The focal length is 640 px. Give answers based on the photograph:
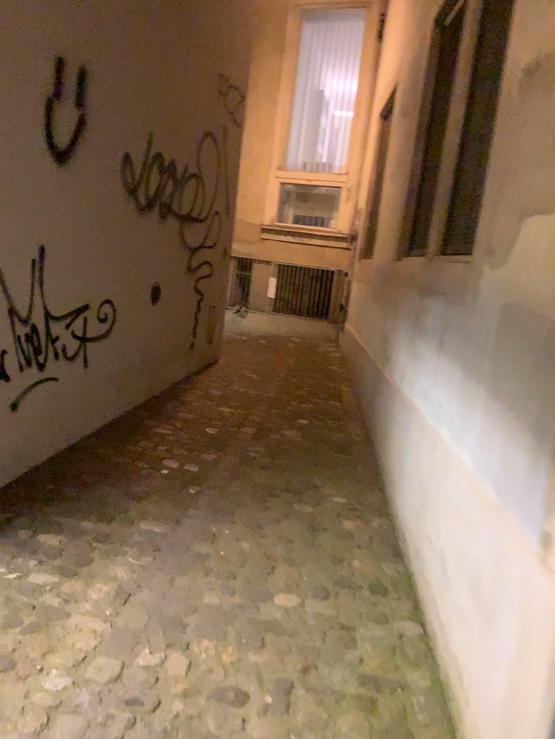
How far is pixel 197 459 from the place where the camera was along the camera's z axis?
10.6 feet

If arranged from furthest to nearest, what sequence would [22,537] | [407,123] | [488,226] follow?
1. [407,123]
2. [22,537]
3. [488,226]

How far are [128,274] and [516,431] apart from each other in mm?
2397

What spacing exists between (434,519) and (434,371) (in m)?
0.61

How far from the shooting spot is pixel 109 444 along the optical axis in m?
3.24

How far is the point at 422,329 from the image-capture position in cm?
286

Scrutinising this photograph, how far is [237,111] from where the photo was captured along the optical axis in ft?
15.0

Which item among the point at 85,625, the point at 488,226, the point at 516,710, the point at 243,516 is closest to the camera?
the point at 516,710

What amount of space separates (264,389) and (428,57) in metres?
2.40

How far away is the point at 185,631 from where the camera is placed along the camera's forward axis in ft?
6.35

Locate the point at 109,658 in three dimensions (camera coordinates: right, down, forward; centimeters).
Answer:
(-46, 80, 179)

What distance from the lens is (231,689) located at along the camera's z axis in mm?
1735

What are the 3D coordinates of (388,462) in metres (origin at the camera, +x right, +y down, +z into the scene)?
(0.56, 0.46, 3.21)

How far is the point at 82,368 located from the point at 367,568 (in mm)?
1648

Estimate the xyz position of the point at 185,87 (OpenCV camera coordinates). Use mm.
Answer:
(-531, -1636, 3702)

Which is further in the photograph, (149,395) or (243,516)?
(149,395)

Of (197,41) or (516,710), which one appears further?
(197,41)

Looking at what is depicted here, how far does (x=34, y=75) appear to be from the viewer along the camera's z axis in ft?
7.90

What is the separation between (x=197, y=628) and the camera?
195 centimetres

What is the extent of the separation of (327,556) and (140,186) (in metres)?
2.12

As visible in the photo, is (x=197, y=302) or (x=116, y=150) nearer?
(x=116, y=150)

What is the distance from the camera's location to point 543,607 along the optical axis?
127 cm

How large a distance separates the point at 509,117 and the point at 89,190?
5.95ft
